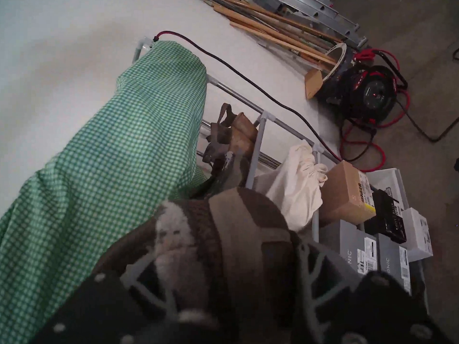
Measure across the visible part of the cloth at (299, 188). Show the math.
Actual span ≈ 12.8 cm
Edge pixels: (280, 165), (317, 209)
Apparent span = √((317 - 280)² + (209 - 165)²) = 57 px
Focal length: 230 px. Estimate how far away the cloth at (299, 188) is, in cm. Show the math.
Depth = focal length × actual span / apparent span = 230 × 12.8 / 57 = 51.6 cm
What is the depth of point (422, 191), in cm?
82.3
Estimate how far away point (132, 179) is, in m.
0.278
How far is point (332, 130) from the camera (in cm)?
147.4
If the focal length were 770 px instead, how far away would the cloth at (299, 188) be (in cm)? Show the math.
Depth = focal length × actual span / apparent span = 770 × 12.8 / 57 = 172.9 cm
